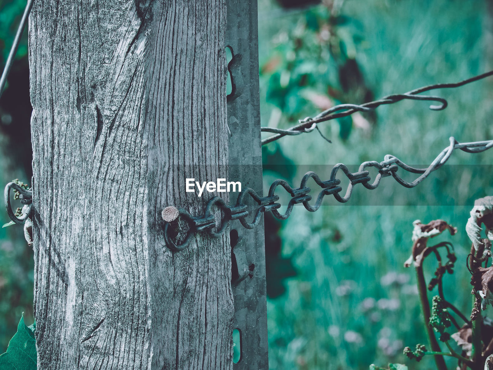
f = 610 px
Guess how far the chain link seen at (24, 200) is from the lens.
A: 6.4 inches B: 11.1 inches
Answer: B
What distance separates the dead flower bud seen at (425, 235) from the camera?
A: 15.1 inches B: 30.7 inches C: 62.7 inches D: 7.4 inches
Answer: A
